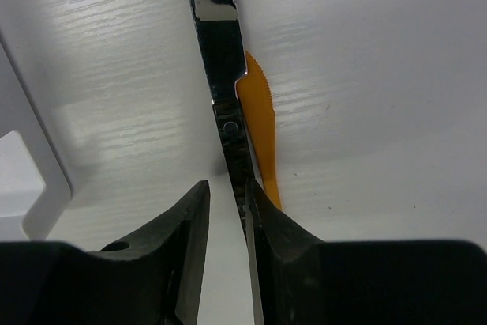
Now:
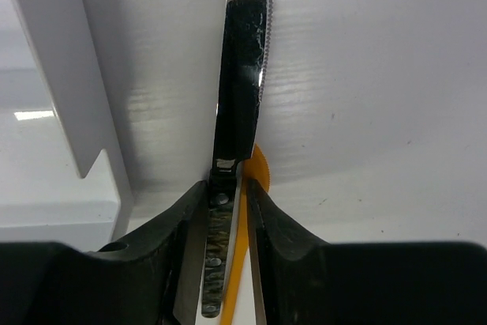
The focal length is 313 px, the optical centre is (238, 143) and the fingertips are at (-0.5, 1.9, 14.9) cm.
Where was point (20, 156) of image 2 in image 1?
out of view
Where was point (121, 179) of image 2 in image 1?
[47, 165]
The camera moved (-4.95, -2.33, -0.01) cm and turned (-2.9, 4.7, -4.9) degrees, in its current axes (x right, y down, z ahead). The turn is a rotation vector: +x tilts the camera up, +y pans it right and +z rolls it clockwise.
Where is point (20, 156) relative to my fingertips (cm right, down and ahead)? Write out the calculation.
In image 1: out of view, so can't triangulate
Estimated depth ~ 13.1 cm
Right of the camera = (x - centre x) * depth / focal length = (20 - 238) * 13.1 / 313 = -9.1 cm
Down from the camera = (y - centre y) * depth / focal length = (156 - 143) * 13.1 / 313 = 0.5 cm
From the fingertips = (right, down, depth) - fingertips = (-9.1, 0.5, 13.1) - (-0.5, 1.9, 14.9) = (-8.6, -1.4, -1.8) cm
Between the fingers? no
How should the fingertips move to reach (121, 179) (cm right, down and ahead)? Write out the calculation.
In image 1: (47, 165)
Lens distortion: small
With the camera's turn undone = (47, 165) rotated by (2.9, -4.7, 4.9) degrees = (9, 131)
Parallax in x = 9 - 121 = -112 px
Pixels from centre = 9 - 238 = -229 px
Depth = (focal length * move right - pixels from centre * move ahead) / parallax = (313 * (-4.95) - (-229) * (-0.01)) / (-112) = (-1549.35 - 2.29) / (-112) = -1551.64 / (-112) = 13.9 cm
Right of the camera = (x - centre x) * depth / focal length = (121 - 238) * 13.9 / 313 = -5.2 cm
Down from the camera = (y - centre y) * depth / focal length = (179 - 143) * 13.9 / 313 = 1.6 cm
From the fingertips = (right, down, depth) - fingertips = (-5.2, 1.6, 13.9) - (-0.5, 1.9, 14.9) = (-4.7, -0.3, -1.0) cm
Between the fingers? maybe
